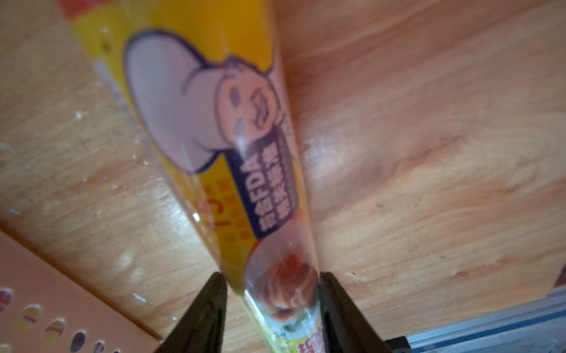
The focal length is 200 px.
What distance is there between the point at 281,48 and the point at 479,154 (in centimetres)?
10.6

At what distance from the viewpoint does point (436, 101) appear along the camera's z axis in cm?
8.2

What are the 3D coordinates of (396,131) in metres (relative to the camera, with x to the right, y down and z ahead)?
(0.052, -0.017, 0.087)

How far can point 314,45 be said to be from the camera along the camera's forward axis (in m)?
0.068

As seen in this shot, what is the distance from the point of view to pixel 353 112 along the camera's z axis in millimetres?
81

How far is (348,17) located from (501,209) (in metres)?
0.140

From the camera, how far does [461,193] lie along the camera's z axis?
10.8 cm

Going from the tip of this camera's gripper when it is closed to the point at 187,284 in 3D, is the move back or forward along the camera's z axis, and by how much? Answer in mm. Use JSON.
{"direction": "forward", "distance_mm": 37}

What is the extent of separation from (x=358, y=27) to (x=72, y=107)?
10.5cm

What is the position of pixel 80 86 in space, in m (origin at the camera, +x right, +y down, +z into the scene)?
(-0.069, -0.029, 0.069)

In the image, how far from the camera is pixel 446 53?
7.3cm

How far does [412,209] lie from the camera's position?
0.366 feet

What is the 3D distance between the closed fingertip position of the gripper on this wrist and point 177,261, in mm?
66

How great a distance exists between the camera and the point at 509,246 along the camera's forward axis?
0.449 ft

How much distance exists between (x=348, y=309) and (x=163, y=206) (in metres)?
0.091

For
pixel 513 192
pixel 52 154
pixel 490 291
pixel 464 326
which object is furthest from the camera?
pixel 464 326

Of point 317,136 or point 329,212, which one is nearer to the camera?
point 317,136

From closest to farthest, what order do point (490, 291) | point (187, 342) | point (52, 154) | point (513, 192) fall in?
1. point (187, 342)
2. point (52, 154)
3. point (513, 192)
4. point (490, 291)

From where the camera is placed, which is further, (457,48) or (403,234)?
(403,234)

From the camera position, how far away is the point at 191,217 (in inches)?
4.06

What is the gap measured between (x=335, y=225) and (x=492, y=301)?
190 millimetres

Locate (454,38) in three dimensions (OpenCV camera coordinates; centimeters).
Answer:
(6.3, -4.5, 7.0)

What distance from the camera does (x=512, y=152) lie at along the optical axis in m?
0.097

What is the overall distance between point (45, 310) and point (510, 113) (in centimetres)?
23.6

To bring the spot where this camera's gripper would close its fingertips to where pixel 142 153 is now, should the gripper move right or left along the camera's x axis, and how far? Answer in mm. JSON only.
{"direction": "left", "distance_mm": 58}

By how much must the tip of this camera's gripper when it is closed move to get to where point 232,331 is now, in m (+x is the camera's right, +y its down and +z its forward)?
(-0.040, 0.076, 0.075)
